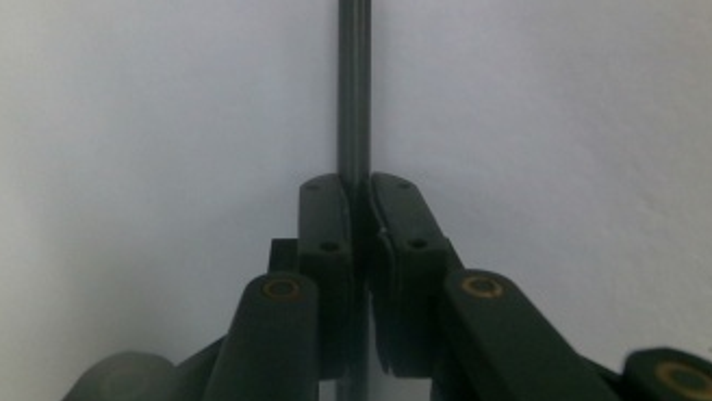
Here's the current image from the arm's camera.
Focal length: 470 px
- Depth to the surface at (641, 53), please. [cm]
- Approx. 11.4cm.
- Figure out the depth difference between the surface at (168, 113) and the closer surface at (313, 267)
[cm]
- Approx. 4.0cm.
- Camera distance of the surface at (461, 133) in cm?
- Approx. 11.4cm.
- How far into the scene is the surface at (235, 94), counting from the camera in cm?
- Approx. 11.3cm.
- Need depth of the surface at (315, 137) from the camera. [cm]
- Approx. 11.2cm.
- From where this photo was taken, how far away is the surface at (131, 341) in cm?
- Approx. 11.3cm.
